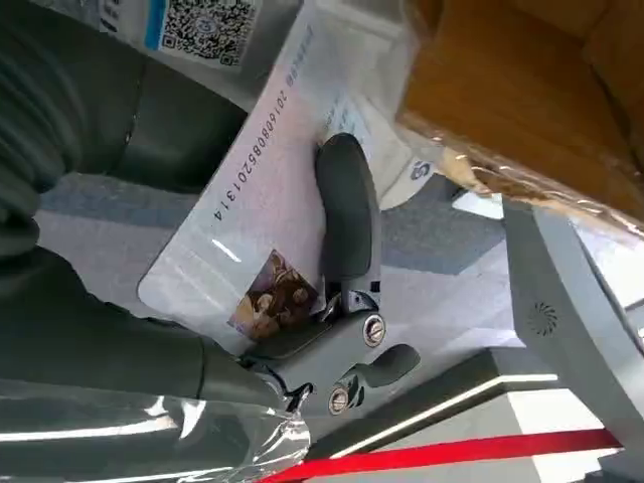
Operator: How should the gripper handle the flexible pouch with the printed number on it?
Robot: Pinch it gently and lift slowly so the soft packaging doesn't tear or slip.
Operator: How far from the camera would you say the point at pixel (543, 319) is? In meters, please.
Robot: 1.18
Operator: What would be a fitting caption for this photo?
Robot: A dark robotic gripper reaches in among plastic packages beside an open brown box.
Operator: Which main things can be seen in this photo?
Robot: Gripper fingers, plastic packages, a cardboard box, a red strip
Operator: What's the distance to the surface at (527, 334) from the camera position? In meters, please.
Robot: 1.21
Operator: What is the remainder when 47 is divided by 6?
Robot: The remainder is 5, because 6 times 7 is 42 and 47 minus 42 is 5.
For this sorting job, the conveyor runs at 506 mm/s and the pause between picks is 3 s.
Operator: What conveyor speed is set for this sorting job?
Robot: 506 mm/s
